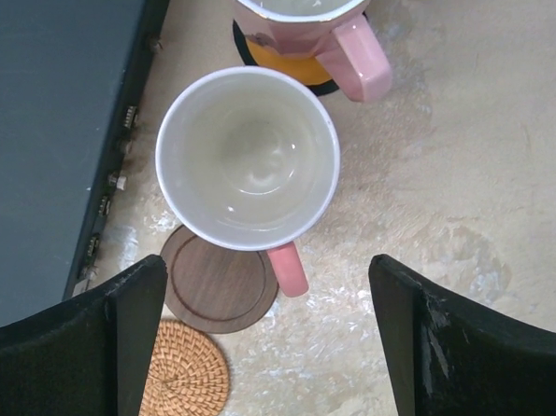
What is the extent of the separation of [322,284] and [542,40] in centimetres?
22.6

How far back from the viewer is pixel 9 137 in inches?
9.63

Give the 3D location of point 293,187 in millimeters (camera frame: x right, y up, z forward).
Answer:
(10, 13, 262)

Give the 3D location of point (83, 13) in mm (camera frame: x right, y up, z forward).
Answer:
(-113, 113, 235)

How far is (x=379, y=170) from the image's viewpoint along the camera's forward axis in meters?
0.290

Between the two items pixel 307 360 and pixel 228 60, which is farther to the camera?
pixel 307 360

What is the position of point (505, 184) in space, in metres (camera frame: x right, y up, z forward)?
(0.162, 0.017, 0.291)

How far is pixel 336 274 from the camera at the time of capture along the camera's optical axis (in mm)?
300

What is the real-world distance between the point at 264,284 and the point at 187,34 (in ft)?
0.602

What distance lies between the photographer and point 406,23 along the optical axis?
278 millimetres

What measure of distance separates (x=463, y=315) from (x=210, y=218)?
140mm

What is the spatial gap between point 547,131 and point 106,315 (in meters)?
0.309

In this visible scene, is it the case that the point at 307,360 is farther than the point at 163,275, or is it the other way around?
the point at 307,360

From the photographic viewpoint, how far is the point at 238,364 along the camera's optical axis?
310 millimetres

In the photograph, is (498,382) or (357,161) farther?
(357,161)

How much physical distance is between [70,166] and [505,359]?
0.250 metres

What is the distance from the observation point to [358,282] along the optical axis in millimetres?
300

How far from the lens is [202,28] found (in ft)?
0.913

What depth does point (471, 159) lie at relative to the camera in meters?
0.289

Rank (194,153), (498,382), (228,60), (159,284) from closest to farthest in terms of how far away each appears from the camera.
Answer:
1. (498,382)
2. (159,284)
3. (194,153)
4. (228,60)

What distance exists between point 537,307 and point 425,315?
0.866 feet

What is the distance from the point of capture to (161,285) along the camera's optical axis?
0.462ft

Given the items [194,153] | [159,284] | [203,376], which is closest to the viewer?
[159,284]
